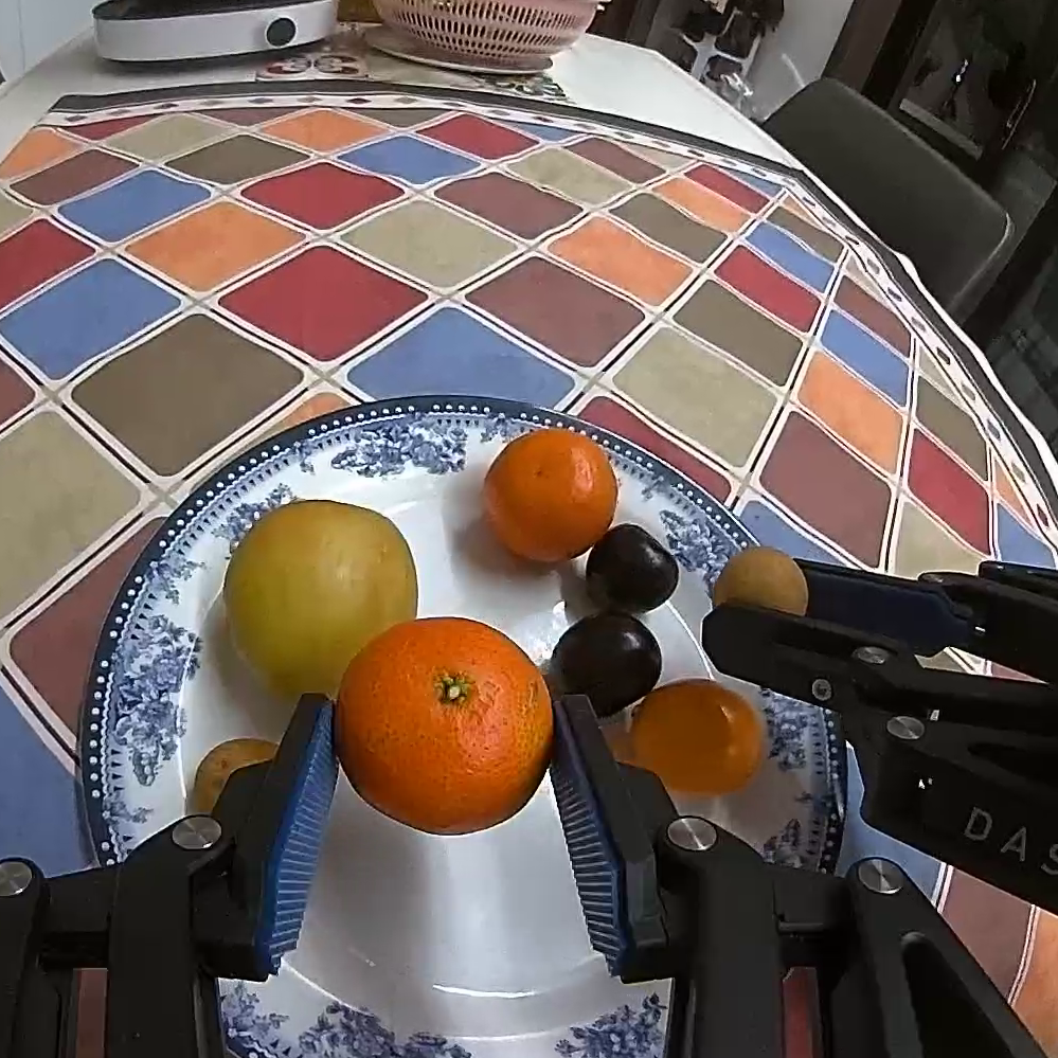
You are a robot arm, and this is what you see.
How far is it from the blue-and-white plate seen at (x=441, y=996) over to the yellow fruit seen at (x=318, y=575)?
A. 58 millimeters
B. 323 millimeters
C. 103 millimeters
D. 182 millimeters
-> C. 103 millimeters
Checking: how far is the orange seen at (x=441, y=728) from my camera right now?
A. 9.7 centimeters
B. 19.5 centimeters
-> A. 9.7 centimeters
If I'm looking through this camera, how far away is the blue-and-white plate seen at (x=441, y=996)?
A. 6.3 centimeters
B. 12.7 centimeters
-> B. 12.7 centimeters
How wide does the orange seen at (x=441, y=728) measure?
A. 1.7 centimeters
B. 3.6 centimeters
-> B. 3.6 centimeters
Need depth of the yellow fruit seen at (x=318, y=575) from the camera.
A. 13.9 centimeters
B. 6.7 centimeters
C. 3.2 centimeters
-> A. 13.9 centimeters
